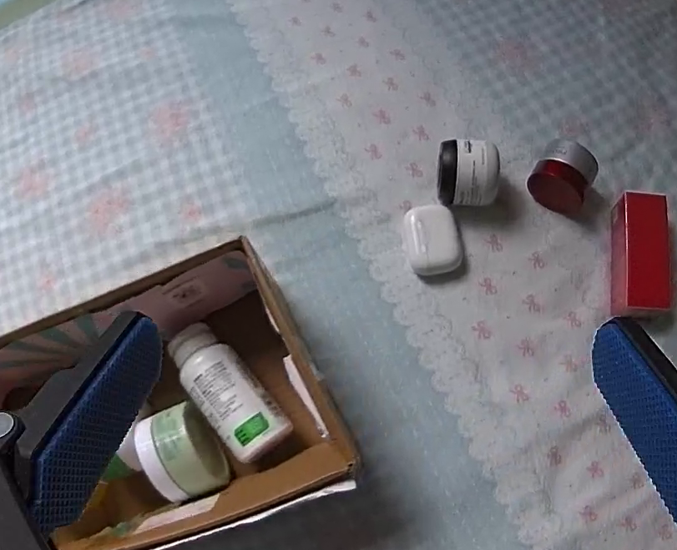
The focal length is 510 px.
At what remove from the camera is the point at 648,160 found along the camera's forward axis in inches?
16.47

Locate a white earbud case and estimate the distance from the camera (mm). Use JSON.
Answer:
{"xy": [432, 239], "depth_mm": 405}

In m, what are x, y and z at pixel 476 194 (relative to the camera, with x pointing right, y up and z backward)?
(0.109, 0.063, -0.394)

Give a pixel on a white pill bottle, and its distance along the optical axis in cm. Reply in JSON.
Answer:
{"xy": [228, 396], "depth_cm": 35.3}

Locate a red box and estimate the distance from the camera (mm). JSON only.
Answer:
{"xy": [639, 252], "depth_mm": 364}

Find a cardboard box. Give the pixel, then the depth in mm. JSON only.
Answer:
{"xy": [307, 388], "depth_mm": 313}

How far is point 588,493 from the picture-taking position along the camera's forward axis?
0.347 metres

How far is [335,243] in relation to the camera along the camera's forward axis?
16.95 inches

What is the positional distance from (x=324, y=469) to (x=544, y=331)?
21.1 centimetres

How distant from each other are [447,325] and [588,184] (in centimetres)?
16.5

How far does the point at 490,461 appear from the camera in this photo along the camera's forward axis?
14.49 inches

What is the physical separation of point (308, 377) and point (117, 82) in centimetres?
38.9

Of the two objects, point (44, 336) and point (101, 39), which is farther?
point (101, 39)

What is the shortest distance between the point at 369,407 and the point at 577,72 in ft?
1.237

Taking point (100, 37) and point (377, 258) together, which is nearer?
point (377, 258)

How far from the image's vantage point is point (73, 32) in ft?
1.699

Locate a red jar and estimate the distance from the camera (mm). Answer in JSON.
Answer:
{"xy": [562, 177], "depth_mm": 378}

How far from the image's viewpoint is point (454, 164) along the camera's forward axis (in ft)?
1.273

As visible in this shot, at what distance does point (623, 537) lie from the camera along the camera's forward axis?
0.329m

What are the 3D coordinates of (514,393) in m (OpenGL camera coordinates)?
(0.134, -0.097, -0.381)

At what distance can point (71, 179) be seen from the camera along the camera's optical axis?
0.463m

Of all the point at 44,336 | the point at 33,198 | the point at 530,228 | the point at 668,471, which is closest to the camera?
the point at 668,471

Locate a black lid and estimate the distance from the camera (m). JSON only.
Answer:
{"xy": [447, 174], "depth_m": 0.392}
